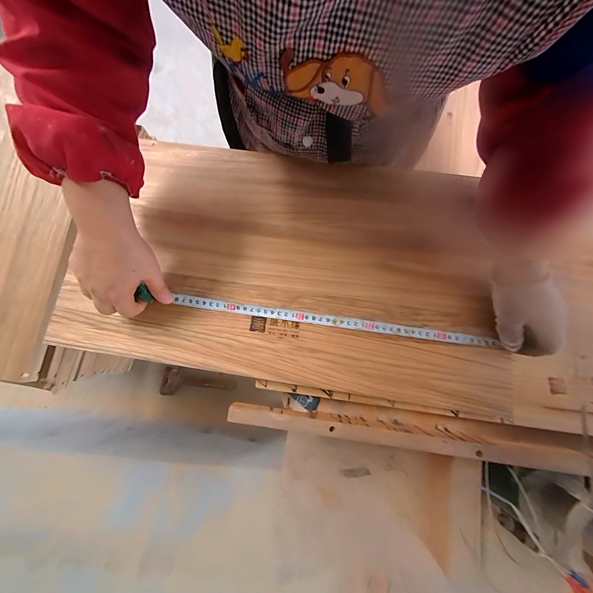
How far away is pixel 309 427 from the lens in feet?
1.055

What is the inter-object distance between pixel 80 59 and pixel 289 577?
1.151 metres

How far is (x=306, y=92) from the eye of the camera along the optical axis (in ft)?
0.823

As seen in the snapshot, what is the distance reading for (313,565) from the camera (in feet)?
2.453

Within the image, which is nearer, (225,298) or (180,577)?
(225,298)

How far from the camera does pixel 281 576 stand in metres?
0.728

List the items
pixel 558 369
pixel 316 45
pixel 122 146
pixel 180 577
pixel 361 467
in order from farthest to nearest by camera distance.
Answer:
pixel 180 577 > pixel 361 467 > pixel 558 369 > pixel 122 146 > pixel 316 45

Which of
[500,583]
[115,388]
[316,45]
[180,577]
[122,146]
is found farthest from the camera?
[115,388]

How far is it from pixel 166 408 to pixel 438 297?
1.159 m

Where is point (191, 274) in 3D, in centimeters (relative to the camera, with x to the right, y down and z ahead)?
(-16.1, -3.3, 38.7)

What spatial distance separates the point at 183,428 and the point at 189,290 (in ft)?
2.950

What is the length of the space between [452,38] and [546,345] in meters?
0.349

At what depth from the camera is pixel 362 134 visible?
12.86 inches

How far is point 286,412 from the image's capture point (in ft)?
1.095

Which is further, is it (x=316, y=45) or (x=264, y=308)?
(x=264, y=308)

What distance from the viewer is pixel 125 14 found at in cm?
24.2

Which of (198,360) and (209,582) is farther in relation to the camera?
(209,582)

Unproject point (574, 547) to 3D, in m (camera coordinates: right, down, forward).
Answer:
(0.253, 0.229, 0.230)

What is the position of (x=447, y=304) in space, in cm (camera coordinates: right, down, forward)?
(21.3, 1.2, 35.7)

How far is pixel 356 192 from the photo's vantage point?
16.04 inches

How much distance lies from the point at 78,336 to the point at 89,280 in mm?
120

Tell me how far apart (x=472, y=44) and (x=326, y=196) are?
0.241 meters

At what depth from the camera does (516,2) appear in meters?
0.164
